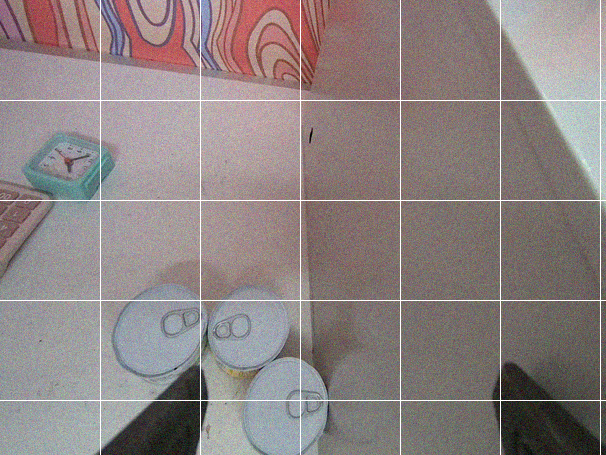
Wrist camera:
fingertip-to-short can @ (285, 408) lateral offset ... left 5.5 centimeters
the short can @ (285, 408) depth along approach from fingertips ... 11.9 centimeters
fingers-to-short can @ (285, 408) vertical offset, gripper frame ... down 19.4 centimeters
